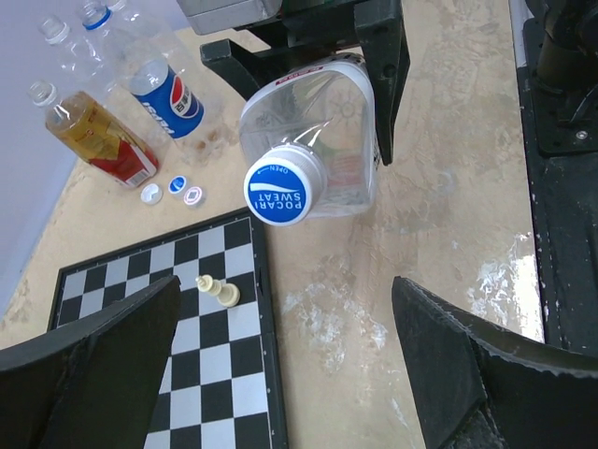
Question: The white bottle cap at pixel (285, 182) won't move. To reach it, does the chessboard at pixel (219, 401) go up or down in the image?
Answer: up

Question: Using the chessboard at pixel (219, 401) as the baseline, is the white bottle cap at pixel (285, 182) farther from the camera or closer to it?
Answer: closer

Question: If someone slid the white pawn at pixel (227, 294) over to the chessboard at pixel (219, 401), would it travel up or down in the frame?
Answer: down

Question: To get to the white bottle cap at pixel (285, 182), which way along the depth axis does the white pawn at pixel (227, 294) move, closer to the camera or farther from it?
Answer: closer

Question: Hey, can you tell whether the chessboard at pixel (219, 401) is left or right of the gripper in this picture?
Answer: left

